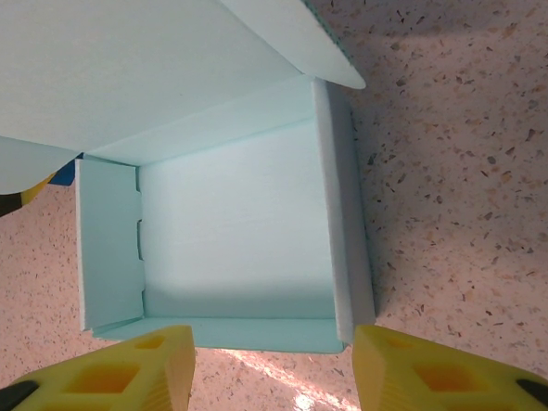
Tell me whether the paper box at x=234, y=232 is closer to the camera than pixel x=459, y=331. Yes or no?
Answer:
No
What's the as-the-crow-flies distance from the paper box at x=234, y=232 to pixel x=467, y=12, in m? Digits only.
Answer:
0.149
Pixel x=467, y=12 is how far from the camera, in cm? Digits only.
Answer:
15.2
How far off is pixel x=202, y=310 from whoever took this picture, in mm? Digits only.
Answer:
208
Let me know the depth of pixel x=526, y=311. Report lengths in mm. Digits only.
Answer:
137
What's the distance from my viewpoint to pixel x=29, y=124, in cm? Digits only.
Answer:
15.3
